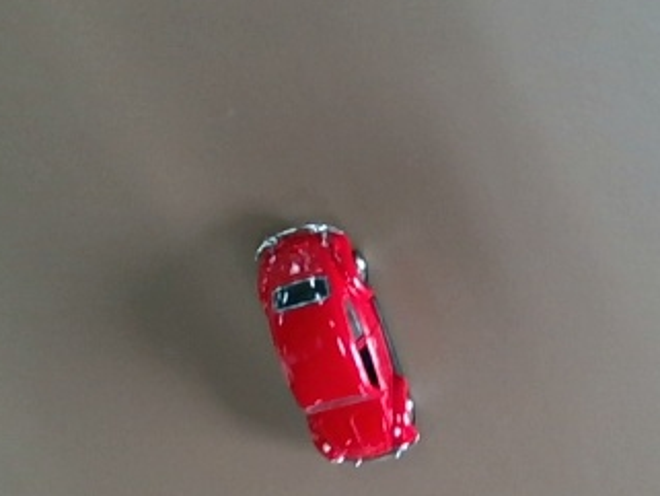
Input: Is the spot at pixel (327, 307) less than 30 inches from the camera? Write 1 for yes and 0 for no.
Output: 1
Input: Locate the red beetle toy and estimate the distance from the camera (inches). Don't guess: give 'not visible' if it isn't shown.
Output: (338, 344), 12.4 inches
